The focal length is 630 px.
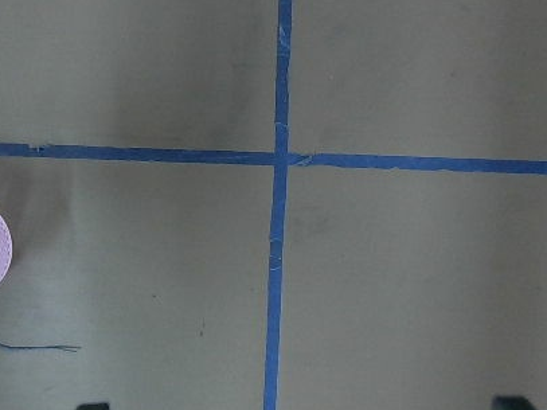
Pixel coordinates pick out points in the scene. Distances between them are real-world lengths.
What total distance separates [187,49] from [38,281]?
0.21 meters

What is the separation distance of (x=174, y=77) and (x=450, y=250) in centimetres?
24.7

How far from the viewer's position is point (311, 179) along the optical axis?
1.552ft

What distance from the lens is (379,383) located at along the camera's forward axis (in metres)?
0.50

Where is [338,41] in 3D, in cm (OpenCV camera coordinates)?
(4.7, -12.1, 45.8)

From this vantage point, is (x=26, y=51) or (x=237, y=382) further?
(x=237, y=382)

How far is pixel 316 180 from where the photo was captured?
473mm

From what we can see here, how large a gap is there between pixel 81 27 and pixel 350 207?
0.24 m

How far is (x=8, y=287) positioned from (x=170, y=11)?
24.6 cm

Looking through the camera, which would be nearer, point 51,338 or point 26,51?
point 26,51

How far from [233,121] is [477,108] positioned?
0.18 m

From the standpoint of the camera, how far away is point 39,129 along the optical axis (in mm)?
466

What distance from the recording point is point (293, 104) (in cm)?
46.5

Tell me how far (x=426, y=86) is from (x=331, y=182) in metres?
0.10

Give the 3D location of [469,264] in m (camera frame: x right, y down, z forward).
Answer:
(0.149, 0.045, 0.483)

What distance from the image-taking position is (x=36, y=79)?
18.15 inches

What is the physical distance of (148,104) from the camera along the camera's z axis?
464 mm

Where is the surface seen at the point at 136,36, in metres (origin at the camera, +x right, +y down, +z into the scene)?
(-0.101, -0.124, 0.457)

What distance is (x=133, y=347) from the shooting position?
19.33 inches

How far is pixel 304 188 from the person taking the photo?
47.4 cm
